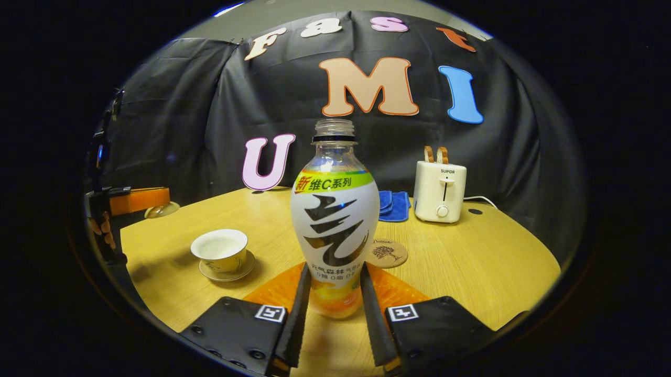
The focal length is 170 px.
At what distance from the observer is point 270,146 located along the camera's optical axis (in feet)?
2.55

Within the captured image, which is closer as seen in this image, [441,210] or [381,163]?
[441,210]

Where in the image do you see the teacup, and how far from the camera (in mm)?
(219, 250), 202 mm

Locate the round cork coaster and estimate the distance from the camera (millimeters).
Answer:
(387, 253), 283 millimeters

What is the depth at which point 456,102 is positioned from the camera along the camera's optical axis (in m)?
0.45

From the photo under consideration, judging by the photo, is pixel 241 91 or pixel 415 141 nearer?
pixel 415 141

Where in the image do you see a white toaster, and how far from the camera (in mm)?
[439, 191], 381 mm

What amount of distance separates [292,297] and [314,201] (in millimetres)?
72

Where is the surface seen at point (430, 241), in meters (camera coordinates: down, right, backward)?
(0.119, 0.204, -0.315)

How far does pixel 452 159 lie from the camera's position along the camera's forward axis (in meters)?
0.55

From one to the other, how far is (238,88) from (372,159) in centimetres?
93.2

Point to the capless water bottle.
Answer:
(335, 220)

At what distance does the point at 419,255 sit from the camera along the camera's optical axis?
268mm

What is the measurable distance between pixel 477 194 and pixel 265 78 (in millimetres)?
1213

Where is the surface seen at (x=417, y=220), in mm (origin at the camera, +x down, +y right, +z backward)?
(87, 229, -438)

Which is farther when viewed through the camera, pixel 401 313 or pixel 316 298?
pixel 316 298

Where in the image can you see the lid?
(162,211)

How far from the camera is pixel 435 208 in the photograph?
39.3cm

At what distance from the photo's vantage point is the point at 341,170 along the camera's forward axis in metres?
0.10

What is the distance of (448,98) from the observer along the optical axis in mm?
460

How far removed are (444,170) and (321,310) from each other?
42.0cm

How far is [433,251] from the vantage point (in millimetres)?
275
